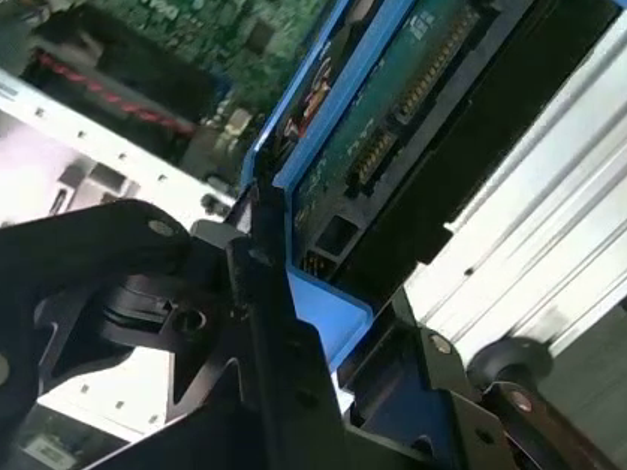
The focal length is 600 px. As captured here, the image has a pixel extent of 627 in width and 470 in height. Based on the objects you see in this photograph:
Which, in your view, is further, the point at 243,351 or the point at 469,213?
the point at 469,213

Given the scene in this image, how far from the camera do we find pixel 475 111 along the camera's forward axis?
0.370ft

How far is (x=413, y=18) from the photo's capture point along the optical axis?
13.0cm

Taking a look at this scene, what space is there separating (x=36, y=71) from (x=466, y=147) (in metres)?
0.25

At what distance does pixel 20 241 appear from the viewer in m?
0.09

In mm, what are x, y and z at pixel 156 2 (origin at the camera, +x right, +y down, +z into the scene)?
(-107, -158, 410)

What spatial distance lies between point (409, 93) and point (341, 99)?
31 millimetres

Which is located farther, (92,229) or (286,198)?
(286,198)

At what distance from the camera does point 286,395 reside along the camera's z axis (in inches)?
3.07

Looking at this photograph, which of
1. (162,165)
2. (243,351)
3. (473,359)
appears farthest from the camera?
(473,359)

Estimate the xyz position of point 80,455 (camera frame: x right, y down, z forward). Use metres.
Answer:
(-0.749, 0.708, 1.818)

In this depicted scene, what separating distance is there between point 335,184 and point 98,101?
0.21 m

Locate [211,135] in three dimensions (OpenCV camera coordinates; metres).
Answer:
(-0.068, -0.066, 0.398)

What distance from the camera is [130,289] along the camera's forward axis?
0.336 feet

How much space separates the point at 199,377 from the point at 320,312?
0.03 m

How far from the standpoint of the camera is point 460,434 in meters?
0.09

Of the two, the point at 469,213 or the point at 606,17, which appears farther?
the point at 469,213

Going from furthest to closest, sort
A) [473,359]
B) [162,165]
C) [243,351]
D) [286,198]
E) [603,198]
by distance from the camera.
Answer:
[473,359] > [603,198] > [162,165] > [286,198] > [243,351]

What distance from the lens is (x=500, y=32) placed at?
0.11m

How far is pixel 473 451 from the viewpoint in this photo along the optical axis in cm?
8.9

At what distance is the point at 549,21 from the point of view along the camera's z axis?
0.10 meters

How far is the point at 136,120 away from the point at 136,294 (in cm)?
21.7

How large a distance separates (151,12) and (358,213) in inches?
13.60
